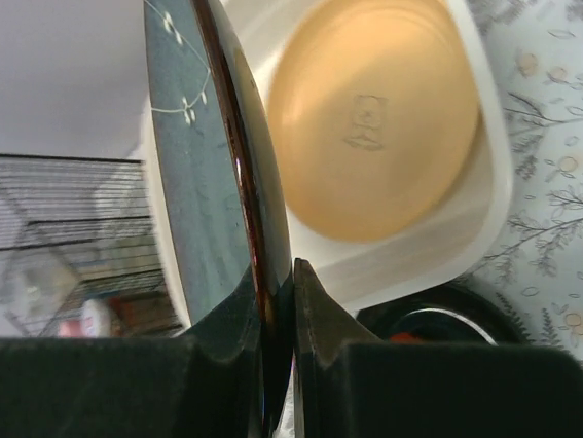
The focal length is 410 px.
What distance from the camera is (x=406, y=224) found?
29.9 cm

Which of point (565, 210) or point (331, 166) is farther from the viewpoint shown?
point (331, 166)

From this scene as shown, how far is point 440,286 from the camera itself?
0.928 ft

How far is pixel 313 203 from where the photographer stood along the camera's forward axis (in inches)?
14.20

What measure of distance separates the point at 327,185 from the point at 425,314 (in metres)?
0.133

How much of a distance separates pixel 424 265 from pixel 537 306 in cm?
7.3

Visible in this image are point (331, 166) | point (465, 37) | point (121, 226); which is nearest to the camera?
point (465, 37)

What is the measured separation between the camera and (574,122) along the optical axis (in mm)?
238

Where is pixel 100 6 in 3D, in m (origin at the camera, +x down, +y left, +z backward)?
(-0.190, 0.171, -0.354)

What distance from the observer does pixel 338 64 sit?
1.120 ft

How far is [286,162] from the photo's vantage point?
1.244ft

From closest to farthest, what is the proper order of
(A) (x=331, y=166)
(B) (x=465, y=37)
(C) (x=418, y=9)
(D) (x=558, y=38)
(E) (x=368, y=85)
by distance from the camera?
(B) (x=465, y=37) → (D) (x=558, y=38) → (C) (x=418, y=9) → (E) (x=368, y=85) → (A) (x=331, y=166)

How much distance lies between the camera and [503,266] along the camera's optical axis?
0.270m

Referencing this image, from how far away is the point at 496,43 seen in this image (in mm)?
265

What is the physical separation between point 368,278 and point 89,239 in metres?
0.382

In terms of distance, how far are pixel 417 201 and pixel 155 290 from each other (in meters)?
0.366

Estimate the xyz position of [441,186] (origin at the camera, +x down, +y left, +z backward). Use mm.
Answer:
(-23, -105, -283)

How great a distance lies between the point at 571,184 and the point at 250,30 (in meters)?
0.290

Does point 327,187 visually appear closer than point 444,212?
No

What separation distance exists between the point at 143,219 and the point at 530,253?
1.501ft

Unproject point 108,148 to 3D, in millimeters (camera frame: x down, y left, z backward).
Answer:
(-107, 279, -609)

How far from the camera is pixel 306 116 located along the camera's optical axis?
1.207ft

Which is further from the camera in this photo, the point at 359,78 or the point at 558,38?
the point at 359,78
